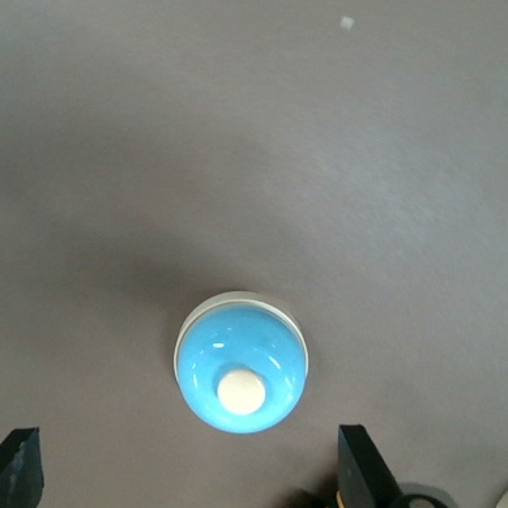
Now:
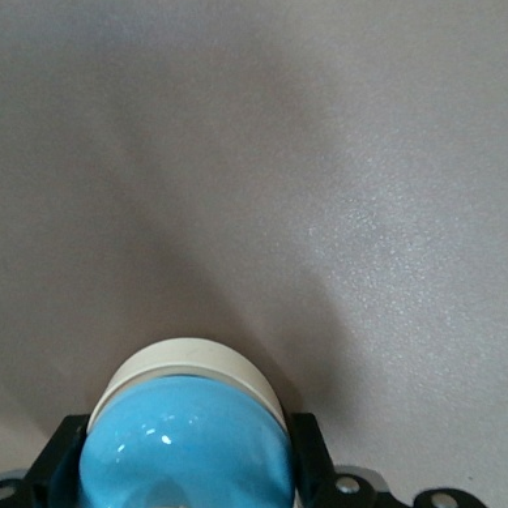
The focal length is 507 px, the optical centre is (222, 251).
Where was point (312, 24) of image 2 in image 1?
[194, 96]
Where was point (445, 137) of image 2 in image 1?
[293, 123]
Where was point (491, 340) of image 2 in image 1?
[376, 223]
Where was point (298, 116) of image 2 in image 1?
[208, 147]
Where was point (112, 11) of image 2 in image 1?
[87, 135]
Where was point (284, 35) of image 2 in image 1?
[181, 109]
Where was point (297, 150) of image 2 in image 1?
[215, 165]
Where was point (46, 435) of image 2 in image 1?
[147, 387]
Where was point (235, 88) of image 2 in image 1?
[168, 147]
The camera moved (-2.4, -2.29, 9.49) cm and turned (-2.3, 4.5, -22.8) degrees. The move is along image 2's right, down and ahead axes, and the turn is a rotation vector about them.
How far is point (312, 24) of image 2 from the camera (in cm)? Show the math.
Same point in image 1: (194, 96)
Lens distortion: small
Without the rotation = (194, 96) rotated by (2.3, -4.5, 22.8) degrees = (222, 67)
Shift in x = 222 − 312 = -90 px
Pixels from centre = 222 − 222 = 0 px
Depth = (focal length × move right − pixels from centre × move ahead) / shift = (507 × (-2.4) − 0 × 9.49) / (-90) = (-1216.8 − 0) / (-90) = -1216.8 / (-90) = 13.5 cm
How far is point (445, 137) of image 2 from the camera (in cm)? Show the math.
Same point in image 1: (293, 123)
Lens distortion: small
Without the rotation = (293, 123) rotated by (2.3, -4.5, 22.8) degrees = (302, 133)
Shift in x = 302 − 445 = -143 px
Pixels from centre = 302 − 222 = 80 px
Depth = (focal length × move right − pixels from centre × move ahead) / shift = (507 × (-2.4) − 80 × 9.49) / (-143) = (-1216.8 − 759.2) / (-143) = -1976 / (-143) = 13.8 cm
